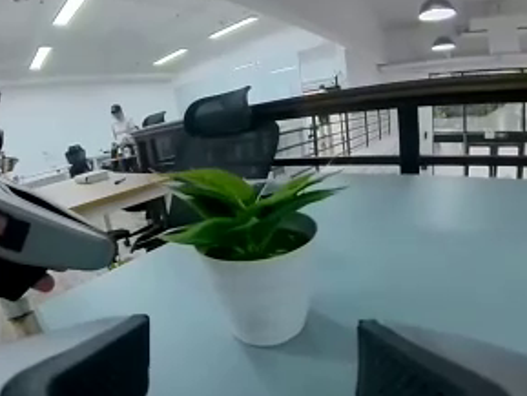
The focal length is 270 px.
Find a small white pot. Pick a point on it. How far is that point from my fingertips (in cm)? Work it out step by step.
Where the fingertips would meet: at (234, 319), depth ≈ 10.7 cm
Small white pot: at (265, 298), depth ≈ 19.8 cm
Forward = object depth - fingertip depth = 19.8 - 10.7 = 9.1 cm
Right of the fingertips ≈ 1.7 cm
Down from the fingertips ≈ 2.8 cm
Total distance = √(forward² + right² + down²) = √(9.1² + 1.7² + 2.8²) = 9.7 cm
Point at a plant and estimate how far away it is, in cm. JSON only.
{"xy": [245, 223], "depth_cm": 20.1}
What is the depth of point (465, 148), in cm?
588.6
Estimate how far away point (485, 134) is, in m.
5.422
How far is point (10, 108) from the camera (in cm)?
454.2
